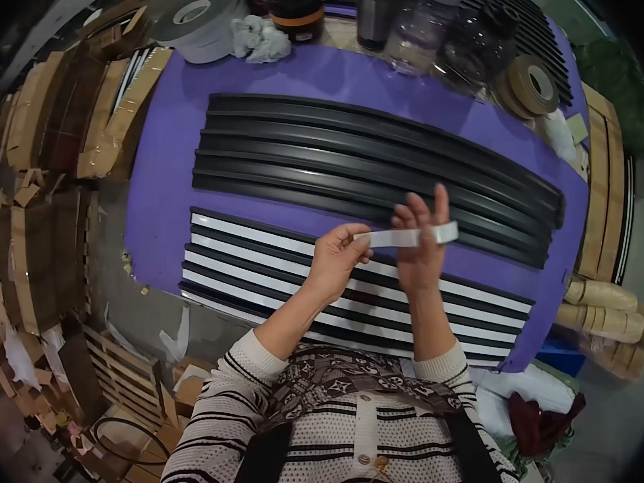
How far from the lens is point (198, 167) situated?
43.5cm

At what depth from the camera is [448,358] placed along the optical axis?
0.948ft

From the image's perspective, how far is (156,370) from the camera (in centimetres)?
133.9

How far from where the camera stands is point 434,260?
0.264 m

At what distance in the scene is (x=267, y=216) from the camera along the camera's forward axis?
1.372 feet

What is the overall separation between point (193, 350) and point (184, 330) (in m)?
0.146

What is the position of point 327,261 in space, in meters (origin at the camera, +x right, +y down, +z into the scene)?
(0.007, 0.025, 0.307)

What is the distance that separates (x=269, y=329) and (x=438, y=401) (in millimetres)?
231

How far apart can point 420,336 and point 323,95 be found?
436 millimetres

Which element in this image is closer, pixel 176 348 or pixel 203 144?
pixel 203 144

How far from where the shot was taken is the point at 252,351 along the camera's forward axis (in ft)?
0.973

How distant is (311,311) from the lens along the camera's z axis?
0.305m

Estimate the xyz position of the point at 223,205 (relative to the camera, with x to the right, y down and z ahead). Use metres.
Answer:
(-0.179, -0.067, 0.426)

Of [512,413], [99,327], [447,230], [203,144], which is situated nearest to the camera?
[447,230]

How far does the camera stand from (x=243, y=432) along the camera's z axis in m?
0.184

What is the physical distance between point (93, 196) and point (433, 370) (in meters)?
2.001

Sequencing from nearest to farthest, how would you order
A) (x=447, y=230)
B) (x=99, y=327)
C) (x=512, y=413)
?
(x=447, y=230)
(x=512, y=413)
(x=99, y=327)

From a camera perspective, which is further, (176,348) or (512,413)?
(176,348)

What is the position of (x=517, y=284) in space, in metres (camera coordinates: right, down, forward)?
(0.449, 0.090, 0.428)

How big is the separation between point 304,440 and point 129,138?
64.10 inches

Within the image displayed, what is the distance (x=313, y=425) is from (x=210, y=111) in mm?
541

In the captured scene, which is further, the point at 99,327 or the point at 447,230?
the point at 99,327

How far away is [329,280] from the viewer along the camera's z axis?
0.993 feet
